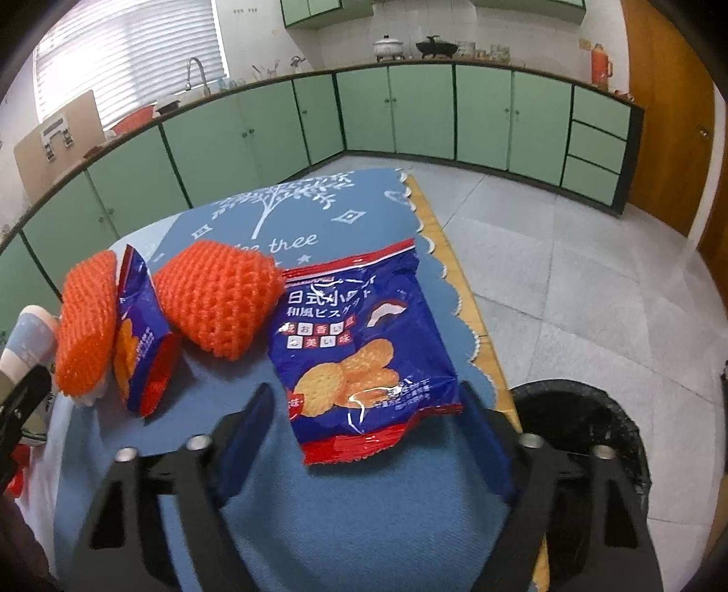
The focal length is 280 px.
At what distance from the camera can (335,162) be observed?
1995 mm

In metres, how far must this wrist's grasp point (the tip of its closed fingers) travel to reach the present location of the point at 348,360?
0.02

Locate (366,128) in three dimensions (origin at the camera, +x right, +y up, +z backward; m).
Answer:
(0.014, 1.392, -1.821)

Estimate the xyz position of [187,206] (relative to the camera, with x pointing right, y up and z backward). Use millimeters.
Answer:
(-961, 558, -1218)

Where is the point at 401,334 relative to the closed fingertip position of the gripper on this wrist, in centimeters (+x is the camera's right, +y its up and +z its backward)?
(1.6, 2.5, -0.1)

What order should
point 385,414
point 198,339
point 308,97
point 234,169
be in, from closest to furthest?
point 385,414, point 198,339, point 234,169, point 308,97

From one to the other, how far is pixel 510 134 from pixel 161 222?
1.79 meters

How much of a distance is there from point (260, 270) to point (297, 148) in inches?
75.45

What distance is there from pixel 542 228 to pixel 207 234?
136.0cm

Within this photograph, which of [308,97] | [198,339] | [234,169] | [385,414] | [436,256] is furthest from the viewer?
[308,97]

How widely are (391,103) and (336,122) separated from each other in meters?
0.50

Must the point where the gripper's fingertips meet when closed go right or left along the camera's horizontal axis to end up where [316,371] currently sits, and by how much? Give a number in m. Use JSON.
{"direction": "left", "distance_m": 0.024}

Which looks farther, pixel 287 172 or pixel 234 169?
pixel 287 172

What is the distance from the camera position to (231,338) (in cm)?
13.8

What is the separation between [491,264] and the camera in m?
0.96

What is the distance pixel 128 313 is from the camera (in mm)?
133

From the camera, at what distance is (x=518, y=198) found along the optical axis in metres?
1.32

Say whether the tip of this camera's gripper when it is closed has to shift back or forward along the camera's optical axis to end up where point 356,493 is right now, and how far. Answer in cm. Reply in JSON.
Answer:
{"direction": "back", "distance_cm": 2.8}

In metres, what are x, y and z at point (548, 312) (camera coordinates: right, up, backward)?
(0.602, -0.007, -0.771)

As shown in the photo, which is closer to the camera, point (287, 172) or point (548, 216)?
point (548, 216)

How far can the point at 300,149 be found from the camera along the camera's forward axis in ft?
5.53

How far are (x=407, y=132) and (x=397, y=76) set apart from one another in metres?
0.44

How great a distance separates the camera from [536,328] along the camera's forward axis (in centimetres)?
74.0

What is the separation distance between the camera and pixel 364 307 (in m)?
0.15

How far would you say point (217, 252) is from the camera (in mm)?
160

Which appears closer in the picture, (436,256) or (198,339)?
(198,339)

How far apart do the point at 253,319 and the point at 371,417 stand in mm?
84
